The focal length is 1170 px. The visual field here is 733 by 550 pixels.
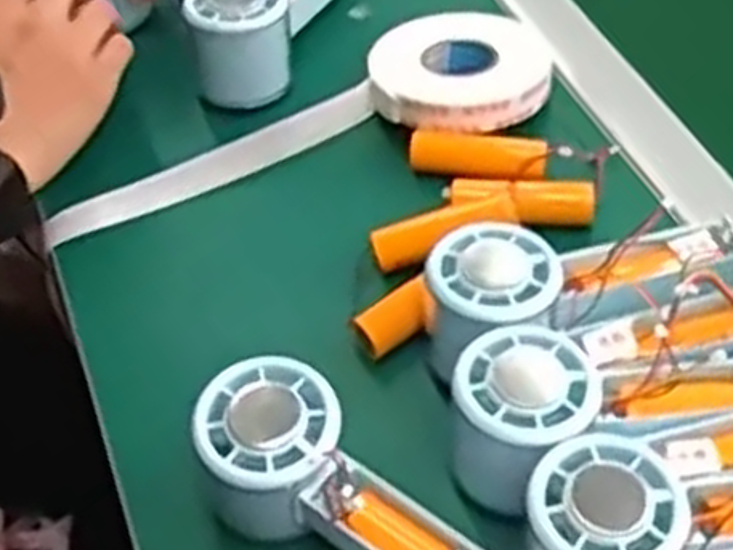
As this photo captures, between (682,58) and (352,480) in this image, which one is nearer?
(352,480)

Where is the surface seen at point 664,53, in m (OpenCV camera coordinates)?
(0.463, -0.344, 1.794)

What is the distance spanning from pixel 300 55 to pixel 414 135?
0.125 metres

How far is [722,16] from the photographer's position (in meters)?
1.715

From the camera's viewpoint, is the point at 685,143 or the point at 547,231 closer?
the point at 547,231

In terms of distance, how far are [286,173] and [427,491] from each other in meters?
0.201

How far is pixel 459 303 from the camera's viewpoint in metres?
0.495

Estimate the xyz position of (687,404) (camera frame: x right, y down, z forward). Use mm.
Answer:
(132, 53, 481)

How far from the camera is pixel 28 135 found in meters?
0.588

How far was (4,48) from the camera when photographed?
0.594 metres

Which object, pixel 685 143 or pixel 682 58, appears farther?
pixel 682 58

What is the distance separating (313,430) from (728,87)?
1.463 meters

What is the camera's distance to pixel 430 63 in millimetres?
662

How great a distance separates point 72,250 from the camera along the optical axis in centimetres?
62.3

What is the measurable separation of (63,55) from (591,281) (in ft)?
0.969

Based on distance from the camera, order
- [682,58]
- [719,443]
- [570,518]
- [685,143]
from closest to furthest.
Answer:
[570,518]
[719,443]
[685,143]
[682,58]

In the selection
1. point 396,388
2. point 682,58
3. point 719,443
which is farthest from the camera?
point 682,58

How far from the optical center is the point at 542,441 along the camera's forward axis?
0.446 m

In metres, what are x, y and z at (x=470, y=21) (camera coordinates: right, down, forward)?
(0.061, -0.149, 0.680)

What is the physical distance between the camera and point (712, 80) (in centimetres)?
177.2

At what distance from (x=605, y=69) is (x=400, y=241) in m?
0.428

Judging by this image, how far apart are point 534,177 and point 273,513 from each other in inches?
8.66

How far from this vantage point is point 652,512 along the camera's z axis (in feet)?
1.385
